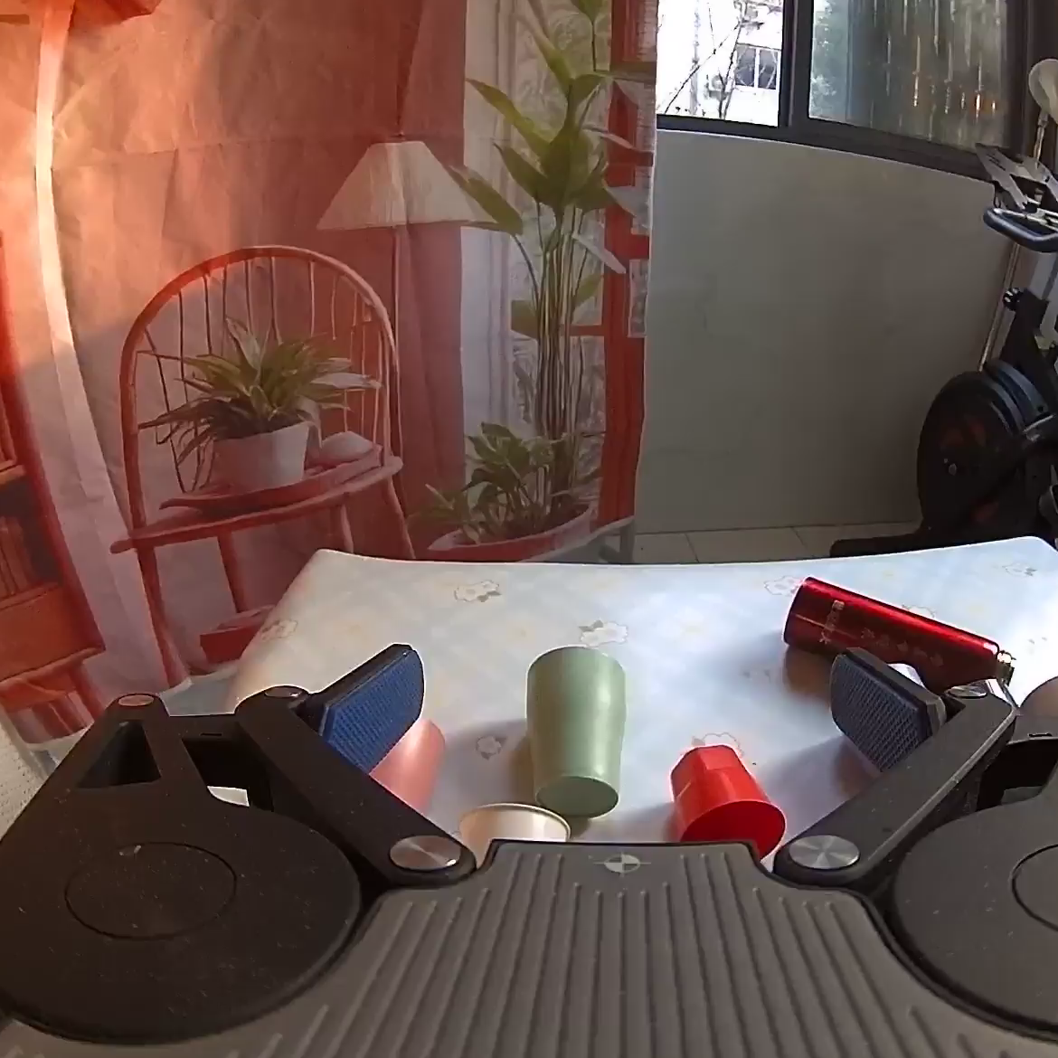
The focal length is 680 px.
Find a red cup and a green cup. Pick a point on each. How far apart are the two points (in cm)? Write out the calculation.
Red cup: at (719, 802), depth: about 34.4 cm
Green cup: at (573, 684), depth: about 42.6 cm
Gap in the image plane: about 9.8 cm
Depth gap = 42.6 - 34.4 = 8.2 cm
Straight-line distance = sqrt(gap in the image plane^2 + depth gap^2) = sqrt(9.8^2 + 8.2^2) = 12.8 cm
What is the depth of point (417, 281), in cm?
87.9
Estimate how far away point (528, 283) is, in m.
1.00
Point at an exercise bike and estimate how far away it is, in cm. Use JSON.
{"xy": [1000, 456], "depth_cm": 125.0}
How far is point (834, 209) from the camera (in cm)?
138.1
